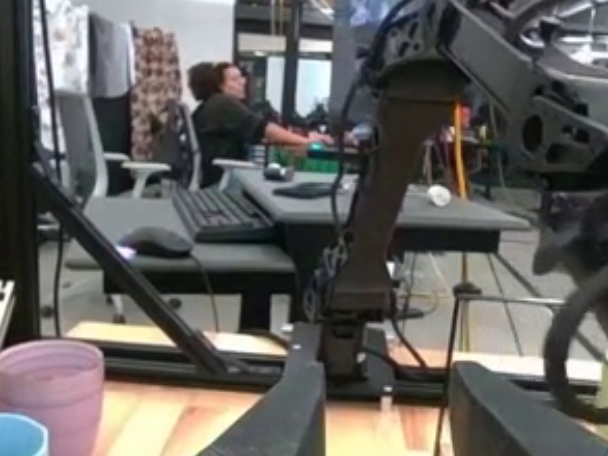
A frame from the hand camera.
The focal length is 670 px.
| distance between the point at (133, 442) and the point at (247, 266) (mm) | 472 |
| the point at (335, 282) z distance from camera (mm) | 709 |
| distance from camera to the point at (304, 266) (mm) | 1089 |
